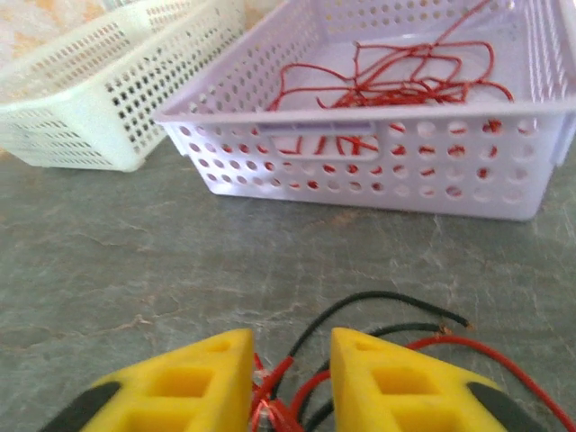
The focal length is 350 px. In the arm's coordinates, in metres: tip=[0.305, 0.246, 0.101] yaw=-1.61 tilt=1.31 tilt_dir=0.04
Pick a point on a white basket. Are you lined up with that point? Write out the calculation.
White basket: pixel (78, 101)
Where the gripper would land if lowered straight down: below the image
Error right in the image ≈ -0.177 m
Error up in the image ≈ 0.228 m
Image right, in the arm's axes = (cos(yaw), sin(yaw)) = (cos(-1.61), sin(-1.61)) = (-0.039, -0.999)
Image up, in the arm's axes = (-sin(yaw), cos(yaw)) = (0.999, -0.039)
Move = error right × image right + error up × image up = -0.177 × (-0.039, -0.999) + 0.228 × (0.999, -0.039) = (0.235, 0.168) m
Target = tip + move = (0.305, 0.246) + (0.235, 0.168) = (0.540, 0.414) m
Distance to move = √(0.235² + 0.168²) = 0.289 m
Lined up (within 0.02 m)? 0.289 ≥ 0.02, so no
